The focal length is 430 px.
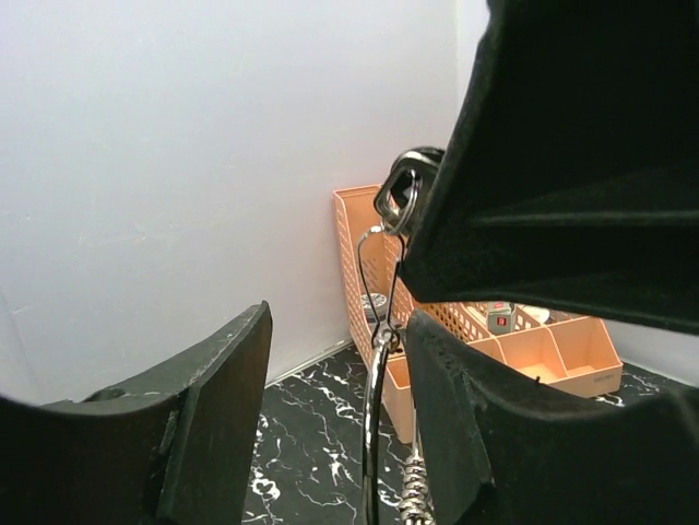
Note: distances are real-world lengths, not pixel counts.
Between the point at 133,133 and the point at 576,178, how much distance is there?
59.1 cm

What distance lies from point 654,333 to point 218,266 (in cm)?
67.5

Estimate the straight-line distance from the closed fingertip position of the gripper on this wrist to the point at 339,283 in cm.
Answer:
65.1

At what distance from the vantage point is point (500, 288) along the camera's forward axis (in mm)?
103

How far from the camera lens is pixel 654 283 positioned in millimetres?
78

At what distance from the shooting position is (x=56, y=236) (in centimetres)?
52.4

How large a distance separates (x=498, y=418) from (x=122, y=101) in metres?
0.611

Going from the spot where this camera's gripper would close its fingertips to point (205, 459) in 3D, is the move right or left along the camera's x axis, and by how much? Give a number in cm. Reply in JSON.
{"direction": "left", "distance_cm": 2.4}

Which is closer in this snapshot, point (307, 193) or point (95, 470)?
point (95, 470)

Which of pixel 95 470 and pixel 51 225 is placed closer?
pixel 95 470

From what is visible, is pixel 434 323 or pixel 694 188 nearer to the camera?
pixel 694 188

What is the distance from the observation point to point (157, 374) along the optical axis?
8.7cm

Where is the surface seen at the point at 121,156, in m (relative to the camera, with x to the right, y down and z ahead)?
(-0.285, -0.140, 0.551)

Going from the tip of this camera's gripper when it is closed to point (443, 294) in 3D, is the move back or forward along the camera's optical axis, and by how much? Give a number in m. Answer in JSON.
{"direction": "back", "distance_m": 0.036}

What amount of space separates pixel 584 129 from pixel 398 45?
30.14 inches

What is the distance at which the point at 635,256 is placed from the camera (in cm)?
8.2

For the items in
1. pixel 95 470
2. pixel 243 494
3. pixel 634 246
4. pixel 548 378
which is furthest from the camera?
pixel 548 378

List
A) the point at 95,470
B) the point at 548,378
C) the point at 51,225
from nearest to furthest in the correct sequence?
the point at 95,470 → the point at 51,225 → the point at 548,378

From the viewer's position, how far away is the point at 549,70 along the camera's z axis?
66mm

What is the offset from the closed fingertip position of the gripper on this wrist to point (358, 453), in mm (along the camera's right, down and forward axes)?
(24, 222, 399)

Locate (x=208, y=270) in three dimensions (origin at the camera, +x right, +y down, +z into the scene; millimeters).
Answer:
(-201, 8, 646)

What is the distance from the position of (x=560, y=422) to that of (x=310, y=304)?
733mm

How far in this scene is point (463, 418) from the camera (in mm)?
77

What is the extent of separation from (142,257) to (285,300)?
0.793ft

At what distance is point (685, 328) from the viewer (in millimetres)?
72

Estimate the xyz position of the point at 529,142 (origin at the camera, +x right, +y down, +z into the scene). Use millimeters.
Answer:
(34, -22, 76)

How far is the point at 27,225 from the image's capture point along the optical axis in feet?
1.659
